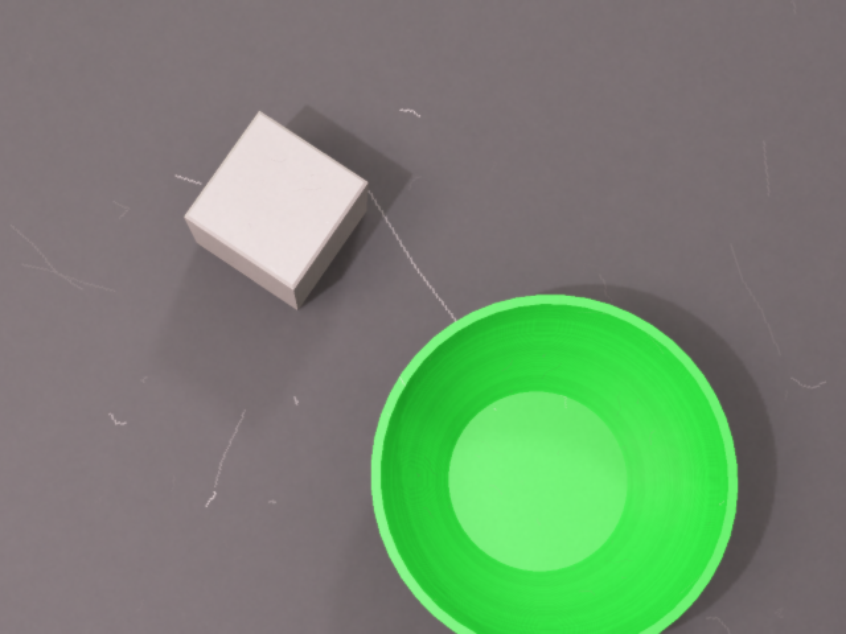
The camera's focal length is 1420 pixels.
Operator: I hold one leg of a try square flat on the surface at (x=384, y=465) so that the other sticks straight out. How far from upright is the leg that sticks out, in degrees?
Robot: about 69°
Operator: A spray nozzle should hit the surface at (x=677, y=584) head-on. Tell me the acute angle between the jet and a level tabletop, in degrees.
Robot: about 22°
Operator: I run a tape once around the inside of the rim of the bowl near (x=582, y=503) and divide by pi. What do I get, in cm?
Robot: about 13.1 cm
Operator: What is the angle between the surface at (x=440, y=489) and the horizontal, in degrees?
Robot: about 47°
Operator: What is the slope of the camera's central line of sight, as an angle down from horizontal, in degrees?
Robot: about 81°
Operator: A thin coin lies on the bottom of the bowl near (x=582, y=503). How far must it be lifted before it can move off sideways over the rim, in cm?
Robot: about 4.6 cm
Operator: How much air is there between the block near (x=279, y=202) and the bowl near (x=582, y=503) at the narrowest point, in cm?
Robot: about 5.2 cm
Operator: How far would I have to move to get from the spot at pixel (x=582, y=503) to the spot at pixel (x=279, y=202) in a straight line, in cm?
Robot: about 17.3 cm
